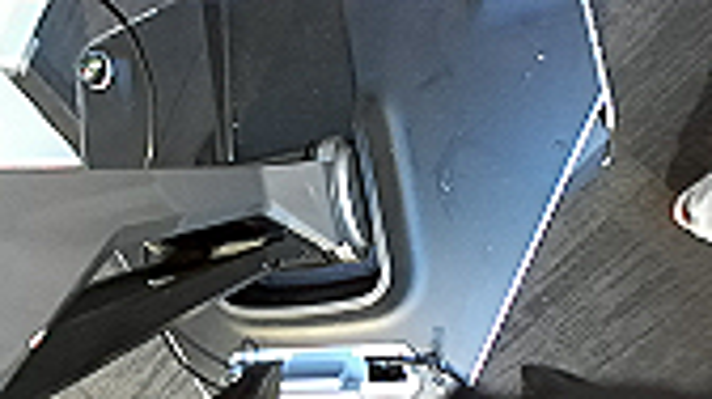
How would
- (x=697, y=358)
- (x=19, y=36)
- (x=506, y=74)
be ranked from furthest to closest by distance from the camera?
(x=19, y=36)
(x=697, y=358)
(x=506, y=74)

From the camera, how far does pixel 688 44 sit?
0.532 metres

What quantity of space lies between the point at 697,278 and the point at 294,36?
2.257ft

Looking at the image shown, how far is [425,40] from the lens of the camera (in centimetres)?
38.1

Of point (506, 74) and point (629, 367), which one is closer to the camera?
point (506, 74)

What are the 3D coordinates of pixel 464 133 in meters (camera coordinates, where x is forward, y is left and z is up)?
(0.366, -0.117, 0.068)

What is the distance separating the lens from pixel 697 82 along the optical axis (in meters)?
0.535

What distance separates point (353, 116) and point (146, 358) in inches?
32.14

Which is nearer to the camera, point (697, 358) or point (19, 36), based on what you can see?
point (697, 358)

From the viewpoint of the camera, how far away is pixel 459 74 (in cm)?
36.9

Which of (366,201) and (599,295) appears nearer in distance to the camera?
(366,201)

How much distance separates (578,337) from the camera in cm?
62.0

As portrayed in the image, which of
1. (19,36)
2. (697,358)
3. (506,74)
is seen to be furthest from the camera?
(19,36)

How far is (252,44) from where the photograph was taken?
1.508ft

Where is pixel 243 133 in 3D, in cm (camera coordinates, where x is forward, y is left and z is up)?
(46.8, 13.0, 8.8)

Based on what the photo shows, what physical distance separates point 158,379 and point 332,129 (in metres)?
0.796

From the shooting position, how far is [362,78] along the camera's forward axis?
41.0 centimetres

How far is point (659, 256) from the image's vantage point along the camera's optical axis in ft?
1.877

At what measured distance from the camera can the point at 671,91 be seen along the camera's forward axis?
21.43 inches

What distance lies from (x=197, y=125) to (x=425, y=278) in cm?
34.5

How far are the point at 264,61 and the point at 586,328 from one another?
652 millimetres

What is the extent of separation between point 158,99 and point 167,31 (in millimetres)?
90

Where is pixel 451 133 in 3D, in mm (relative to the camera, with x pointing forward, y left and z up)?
(371, -106, 69)
